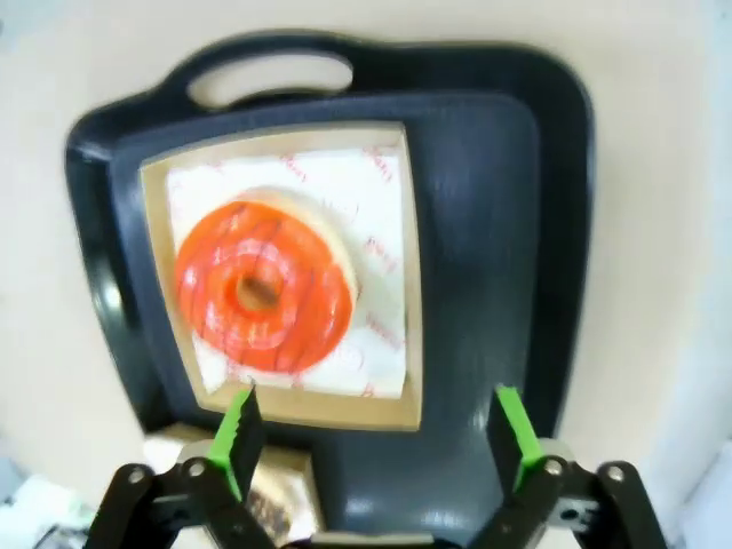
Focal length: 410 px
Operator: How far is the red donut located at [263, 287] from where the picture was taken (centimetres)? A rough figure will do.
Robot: I'd say 19 cm.
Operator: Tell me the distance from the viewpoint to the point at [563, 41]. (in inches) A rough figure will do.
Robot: Approximately 6 in.
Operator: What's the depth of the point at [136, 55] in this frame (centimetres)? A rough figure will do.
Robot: 20 cm from the camera.
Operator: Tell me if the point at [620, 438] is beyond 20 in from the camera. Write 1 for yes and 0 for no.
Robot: 0
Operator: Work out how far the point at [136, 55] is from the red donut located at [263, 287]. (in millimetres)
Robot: I'd say 168 mm.
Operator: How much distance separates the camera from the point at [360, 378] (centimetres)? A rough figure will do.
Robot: Estimated at 23 cm.
